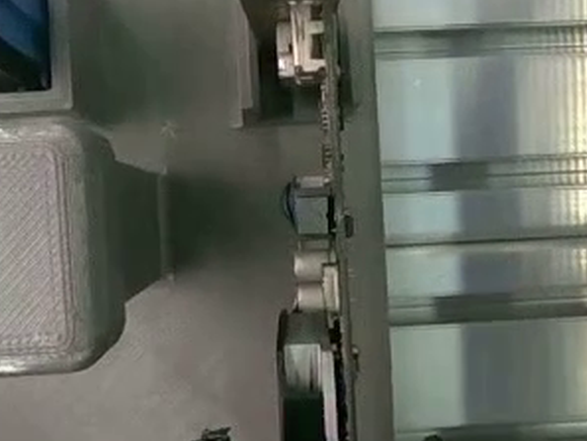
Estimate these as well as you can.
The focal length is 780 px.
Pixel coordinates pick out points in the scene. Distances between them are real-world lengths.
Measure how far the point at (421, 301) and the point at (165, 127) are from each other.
9.1 centimetres.
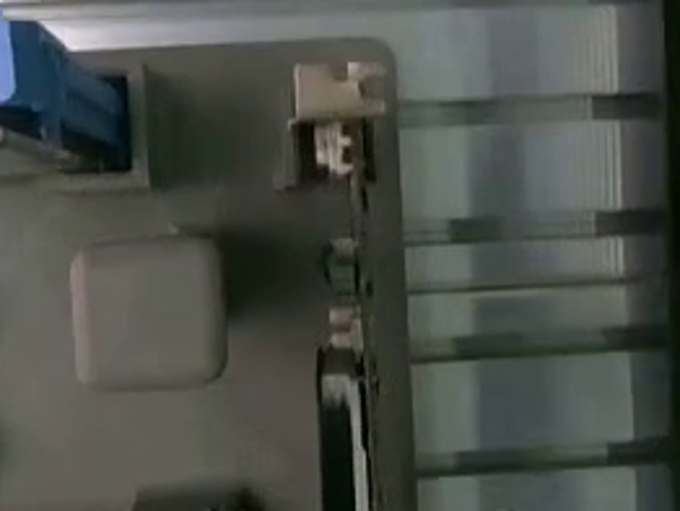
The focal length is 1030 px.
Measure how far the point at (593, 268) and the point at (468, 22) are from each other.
9.4 centimetres.
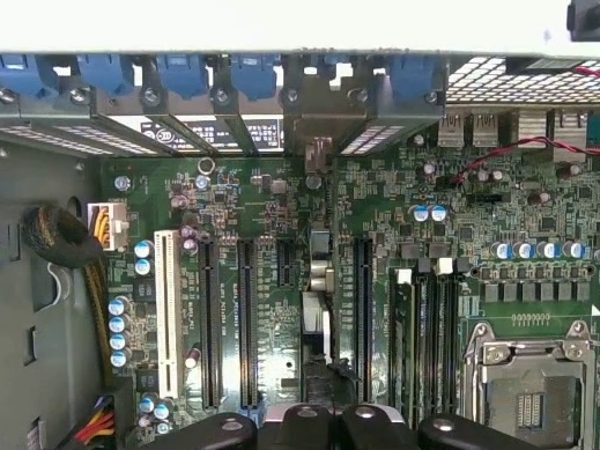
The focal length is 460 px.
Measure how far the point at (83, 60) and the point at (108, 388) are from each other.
17.4 centimetres.
